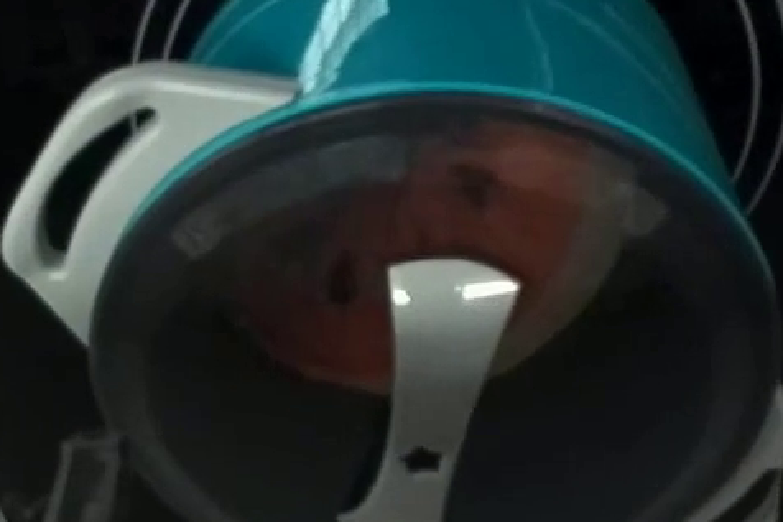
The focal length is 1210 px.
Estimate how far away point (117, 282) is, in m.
0.197
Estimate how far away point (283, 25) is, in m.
0.207
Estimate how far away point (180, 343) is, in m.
0.204
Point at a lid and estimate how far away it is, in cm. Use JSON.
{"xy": [441, 335], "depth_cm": 18.3}
